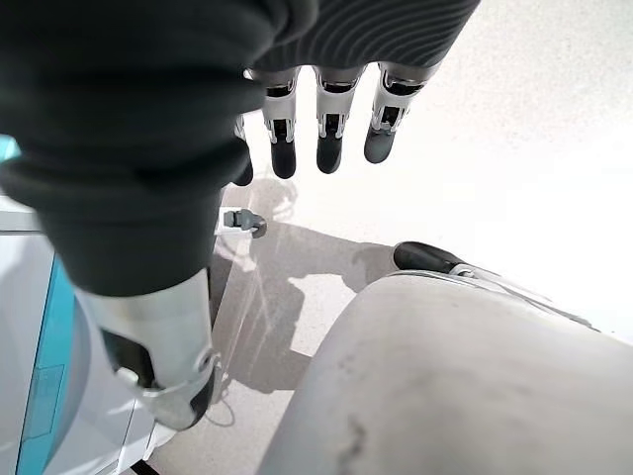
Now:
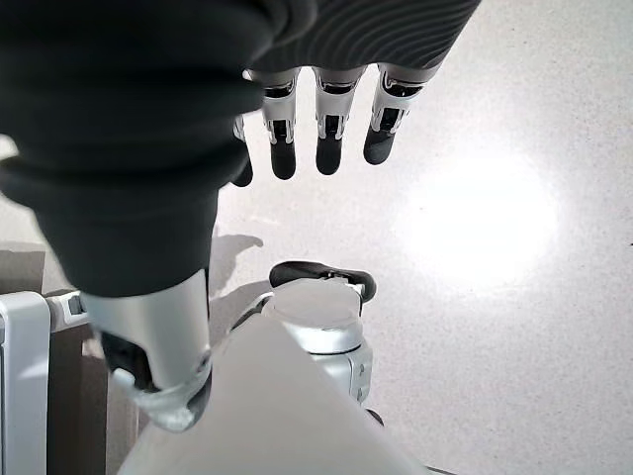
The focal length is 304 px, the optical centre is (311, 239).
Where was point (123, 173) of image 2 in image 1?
on the gripper
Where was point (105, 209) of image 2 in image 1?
on the gripper
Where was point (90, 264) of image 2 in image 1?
on the gripper
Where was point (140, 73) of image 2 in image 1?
on the gripper
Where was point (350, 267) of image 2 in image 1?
[477, 262]
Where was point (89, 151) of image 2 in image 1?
on the gripper
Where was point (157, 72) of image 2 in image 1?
on the gripper
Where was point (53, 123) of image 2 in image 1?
on the gripper
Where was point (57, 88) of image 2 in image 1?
on the gripper
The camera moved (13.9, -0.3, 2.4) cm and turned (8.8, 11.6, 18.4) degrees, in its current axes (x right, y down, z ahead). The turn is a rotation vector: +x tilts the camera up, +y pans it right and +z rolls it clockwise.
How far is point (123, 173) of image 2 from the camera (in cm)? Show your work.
In image 1: it moves with the camera, so can't triangulate
Depth by eye ≈ 4.8 cm
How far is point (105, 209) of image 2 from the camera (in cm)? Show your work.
In image 1: it moves with the camera, so can't triangulate
Depth by eye ≈ 4.9 cm
